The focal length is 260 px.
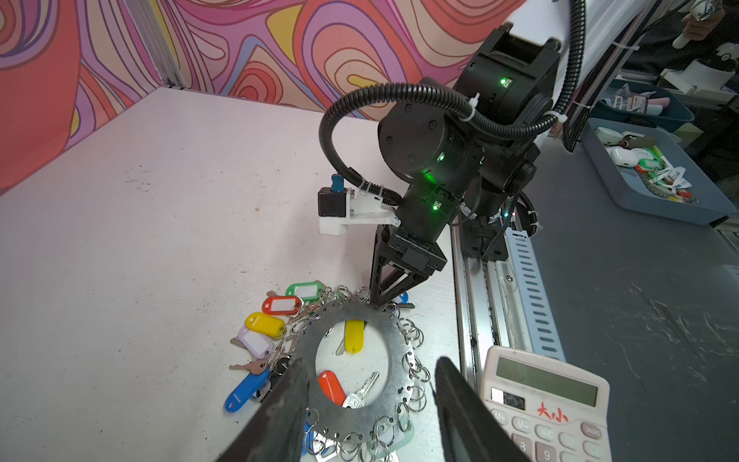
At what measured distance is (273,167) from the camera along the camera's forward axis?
492 mm

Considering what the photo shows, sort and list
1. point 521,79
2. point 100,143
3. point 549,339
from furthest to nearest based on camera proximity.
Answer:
point 100,143 → point 549,339 → point 521,79

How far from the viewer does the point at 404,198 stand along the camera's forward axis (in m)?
0.276

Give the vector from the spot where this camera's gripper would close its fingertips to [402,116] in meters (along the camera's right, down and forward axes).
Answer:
(0.026, -0.134, 0.114)

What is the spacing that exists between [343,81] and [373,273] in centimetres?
52.9

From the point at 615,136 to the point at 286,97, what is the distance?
827 mm

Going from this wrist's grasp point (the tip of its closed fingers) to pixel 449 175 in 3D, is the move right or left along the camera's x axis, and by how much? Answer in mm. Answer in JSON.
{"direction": "right", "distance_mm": 69}

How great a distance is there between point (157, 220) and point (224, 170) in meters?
0.132

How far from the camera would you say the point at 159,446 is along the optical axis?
9.48 inches

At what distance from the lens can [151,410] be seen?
256 millimetres

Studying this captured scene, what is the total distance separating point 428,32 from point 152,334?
672 millimetres

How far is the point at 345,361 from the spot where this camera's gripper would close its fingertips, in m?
0.227

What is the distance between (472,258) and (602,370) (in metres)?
0.191

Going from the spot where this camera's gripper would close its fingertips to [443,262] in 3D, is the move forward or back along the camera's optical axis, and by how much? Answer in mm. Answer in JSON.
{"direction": "forward", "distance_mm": 170}

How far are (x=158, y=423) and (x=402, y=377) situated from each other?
245 millimetres

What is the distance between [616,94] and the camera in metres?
0.688

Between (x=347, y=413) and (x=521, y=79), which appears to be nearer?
(x=521, y=79)

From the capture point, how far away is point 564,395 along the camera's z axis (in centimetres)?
26.1

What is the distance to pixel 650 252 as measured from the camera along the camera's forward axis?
435 millimetres

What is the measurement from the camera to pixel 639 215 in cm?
49.1

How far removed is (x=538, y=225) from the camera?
17.69 inches

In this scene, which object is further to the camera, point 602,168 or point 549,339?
point 602,168

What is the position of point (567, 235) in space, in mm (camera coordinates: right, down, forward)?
(337, 14, 444)

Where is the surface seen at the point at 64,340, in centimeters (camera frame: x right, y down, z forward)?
(-34.2, 11.8, 28.7)

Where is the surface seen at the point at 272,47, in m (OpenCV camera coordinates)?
(-0.235, -0.397, 0.612)

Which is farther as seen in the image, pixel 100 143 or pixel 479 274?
pixel 100 143

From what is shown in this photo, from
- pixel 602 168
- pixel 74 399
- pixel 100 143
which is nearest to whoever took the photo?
pixel 74 399
